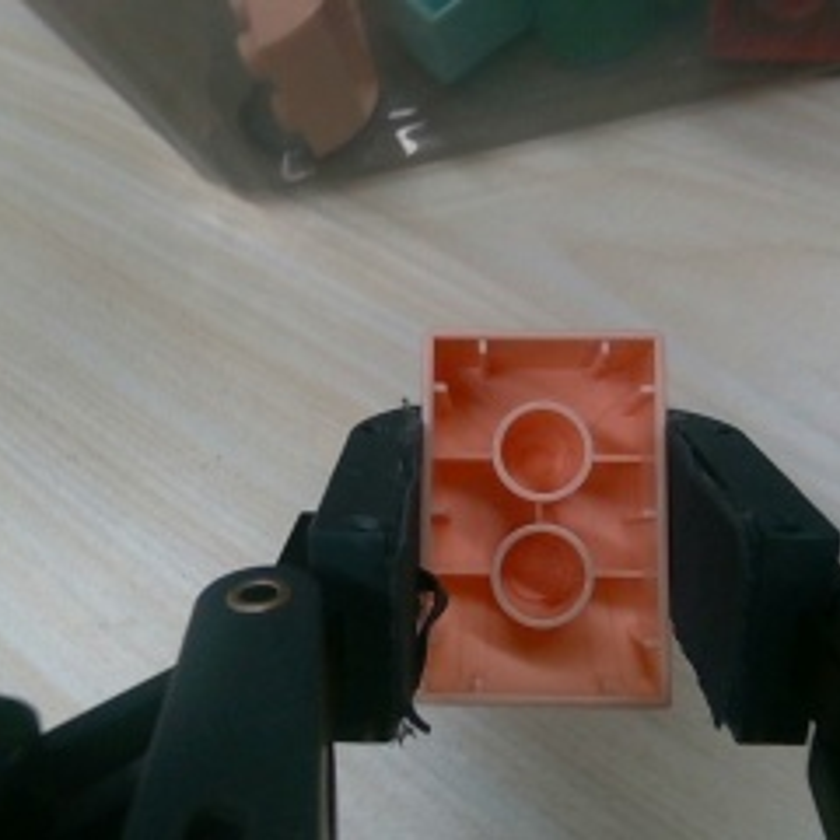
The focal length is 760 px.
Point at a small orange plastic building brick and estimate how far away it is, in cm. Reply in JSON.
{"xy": [544, 407], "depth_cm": 9.5}
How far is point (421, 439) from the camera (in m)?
0.098
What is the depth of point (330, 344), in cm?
16.8
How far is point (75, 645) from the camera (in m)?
0.155
